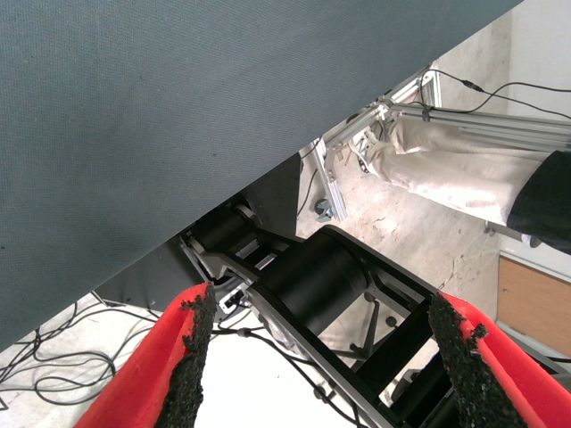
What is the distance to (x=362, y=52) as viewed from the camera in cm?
23.3

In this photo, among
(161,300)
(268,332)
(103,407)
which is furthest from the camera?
(161,300)

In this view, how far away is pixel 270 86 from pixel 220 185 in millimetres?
65

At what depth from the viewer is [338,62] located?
0.737ft

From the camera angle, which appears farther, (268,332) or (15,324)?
(268,332)

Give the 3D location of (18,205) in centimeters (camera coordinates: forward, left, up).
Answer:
(14.9, 11.8, 0.5)

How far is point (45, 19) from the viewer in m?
0.135

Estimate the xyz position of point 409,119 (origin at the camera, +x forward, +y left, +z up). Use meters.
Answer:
(1.250, -0.429, 0.353)

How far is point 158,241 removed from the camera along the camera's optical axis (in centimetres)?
19.1

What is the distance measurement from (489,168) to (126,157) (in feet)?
3.609

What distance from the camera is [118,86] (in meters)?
0.157

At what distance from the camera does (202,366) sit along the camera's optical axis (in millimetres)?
84

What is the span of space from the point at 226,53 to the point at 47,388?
49.03 inches

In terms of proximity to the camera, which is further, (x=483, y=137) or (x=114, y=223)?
(x=483, y=137)

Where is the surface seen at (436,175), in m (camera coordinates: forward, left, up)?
(1.166, -0.490, 0.143)

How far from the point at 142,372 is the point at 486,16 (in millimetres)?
365

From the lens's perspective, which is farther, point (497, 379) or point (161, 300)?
point (161, 300)

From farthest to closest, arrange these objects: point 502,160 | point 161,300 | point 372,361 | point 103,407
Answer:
point 502,160, point 161,300, point 372,361, point 103,407

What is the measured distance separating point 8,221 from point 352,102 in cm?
20.7

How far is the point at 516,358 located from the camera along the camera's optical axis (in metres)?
0.069

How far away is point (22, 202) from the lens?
14.9cm

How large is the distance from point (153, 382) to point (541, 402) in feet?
0.235

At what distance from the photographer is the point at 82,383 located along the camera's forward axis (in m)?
1.074
